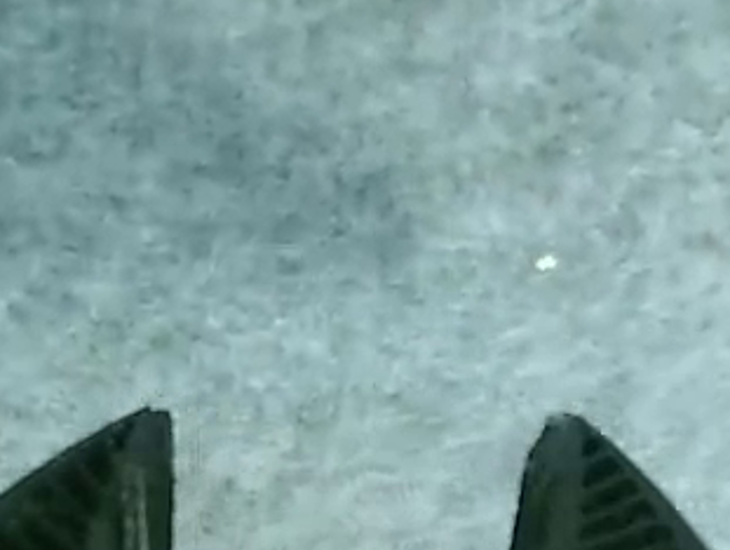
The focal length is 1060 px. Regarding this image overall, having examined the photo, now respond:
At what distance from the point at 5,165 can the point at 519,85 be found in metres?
0.07

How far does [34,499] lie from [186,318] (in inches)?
1.73

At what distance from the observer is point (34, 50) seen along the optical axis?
0.13 metres

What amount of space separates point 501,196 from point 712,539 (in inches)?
2.47

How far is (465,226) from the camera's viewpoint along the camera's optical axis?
14.4 centimetres

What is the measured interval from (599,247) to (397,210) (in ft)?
0.09

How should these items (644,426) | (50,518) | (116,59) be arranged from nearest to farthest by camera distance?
(50,518) < (116,59) < (644,426)

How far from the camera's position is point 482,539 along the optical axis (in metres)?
0.16

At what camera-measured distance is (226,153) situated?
137 millimetres

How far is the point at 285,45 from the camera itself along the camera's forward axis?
13.3cm

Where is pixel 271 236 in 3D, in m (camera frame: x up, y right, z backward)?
(0.005, -0.013, -0.141)

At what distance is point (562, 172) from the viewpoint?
14.3 cm

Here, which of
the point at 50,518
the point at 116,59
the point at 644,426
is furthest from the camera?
the point at 644,426

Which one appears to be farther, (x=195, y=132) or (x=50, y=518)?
(x=195, y=132)

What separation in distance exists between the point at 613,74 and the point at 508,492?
0.06 m

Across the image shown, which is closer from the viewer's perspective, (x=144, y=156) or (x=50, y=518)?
(x=50, y=518)

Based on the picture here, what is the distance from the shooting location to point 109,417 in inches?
5.80

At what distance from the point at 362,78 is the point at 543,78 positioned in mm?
23

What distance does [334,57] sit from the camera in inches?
5.28

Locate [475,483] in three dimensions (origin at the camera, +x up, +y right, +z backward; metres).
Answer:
(-0.030, 0.016, -0.157)

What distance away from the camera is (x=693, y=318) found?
15.2cm

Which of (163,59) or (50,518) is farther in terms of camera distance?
(163,59)

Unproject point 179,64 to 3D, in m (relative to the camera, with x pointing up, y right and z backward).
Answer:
(0.027, -0.023, -0.132)
